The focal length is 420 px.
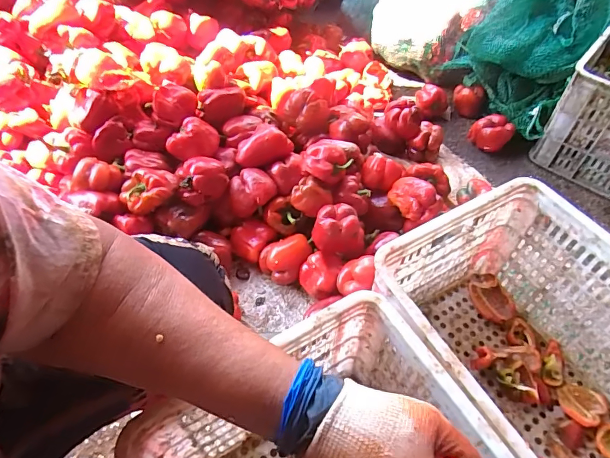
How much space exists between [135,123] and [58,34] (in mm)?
288

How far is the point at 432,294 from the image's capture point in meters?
0.88

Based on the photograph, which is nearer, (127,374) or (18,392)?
(127,374)

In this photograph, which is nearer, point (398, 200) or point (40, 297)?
point (40, 297)

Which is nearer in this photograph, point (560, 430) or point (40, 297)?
point (40, 297)

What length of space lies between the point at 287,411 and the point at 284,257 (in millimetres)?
578

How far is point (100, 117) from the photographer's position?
0.88m

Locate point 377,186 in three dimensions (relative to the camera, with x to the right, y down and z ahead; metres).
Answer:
(0.167, -0.101, 0.947)

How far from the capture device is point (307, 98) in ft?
3.38

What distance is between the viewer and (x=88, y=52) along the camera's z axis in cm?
92.9

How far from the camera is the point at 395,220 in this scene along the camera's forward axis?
0.92m

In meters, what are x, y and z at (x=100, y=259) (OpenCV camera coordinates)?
(-0.143, 0.020, 0.298)

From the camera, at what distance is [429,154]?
42.95 inches

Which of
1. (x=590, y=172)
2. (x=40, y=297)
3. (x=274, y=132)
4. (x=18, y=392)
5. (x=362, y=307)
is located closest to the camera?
(x=40, y=297)

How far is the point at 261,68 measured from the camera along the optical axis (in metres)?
1.07

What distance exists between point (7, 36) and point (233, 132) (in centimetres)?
56.0

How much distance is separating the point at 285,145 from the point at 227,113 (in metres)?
0.20

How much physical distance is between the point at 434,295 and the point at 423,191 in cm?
22.0

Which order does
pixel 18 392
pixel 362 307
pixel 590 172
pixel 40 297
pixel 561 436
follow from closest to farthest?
pixel 40 297 < pixel 18 392 < pixel 362 307 < pixel 561 436 < pixel 590 172

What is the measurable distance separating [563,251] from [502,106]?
0.59 metres

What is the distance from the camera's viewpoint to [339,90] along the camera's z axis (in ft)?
3.82

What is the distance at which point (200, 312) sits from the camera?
0.31m

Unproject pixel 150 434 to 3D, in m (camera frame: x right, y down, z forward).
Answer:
(-0.174, 0.229, 0.498)
